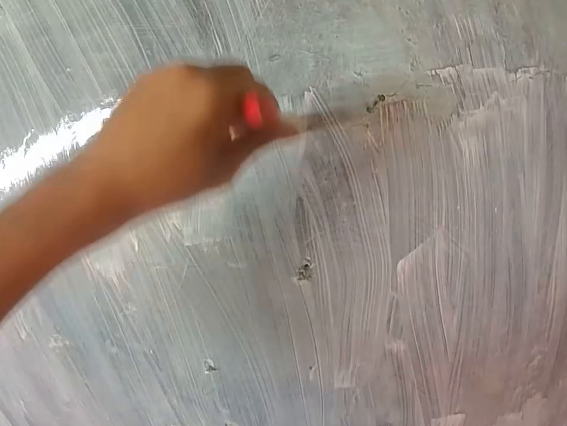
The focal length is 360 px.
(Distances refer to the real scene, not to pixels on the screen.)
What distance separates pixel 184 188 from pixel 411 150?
0.882ft

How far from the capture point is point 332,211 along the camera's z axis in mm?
391

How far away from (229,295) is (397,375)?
0.26 meters

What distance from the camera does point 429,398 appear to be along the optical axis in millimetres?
461

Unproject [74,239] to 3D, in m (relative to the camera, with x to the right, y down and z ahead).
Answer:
(-0.111, 0.013, 0.169)

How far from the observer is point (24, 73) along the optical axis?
34.4cm

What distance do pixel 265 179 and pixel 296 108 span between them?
0.08m

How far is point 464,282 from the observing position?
16.08 inches

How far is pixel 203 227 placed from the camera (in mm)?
396

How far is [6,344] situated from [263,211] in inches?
19.57

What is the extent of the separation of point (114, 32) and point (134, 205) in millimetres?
274

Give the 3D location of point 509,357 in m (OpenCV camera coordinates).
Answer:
(0.364, 0.198, 0.442)

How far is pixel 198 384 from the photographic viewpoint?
18.01 inches

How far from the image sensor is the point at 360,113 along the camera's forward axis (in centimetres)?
36.0

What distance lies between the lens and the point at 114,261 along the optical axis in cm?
40.9

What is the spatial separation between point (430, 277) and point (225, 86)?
1.117ft

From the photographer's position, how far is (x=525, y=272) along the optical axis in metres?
0.41

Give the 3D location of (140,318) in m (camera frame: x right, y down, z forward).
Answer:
(-0.184, 0.138, 0.431)
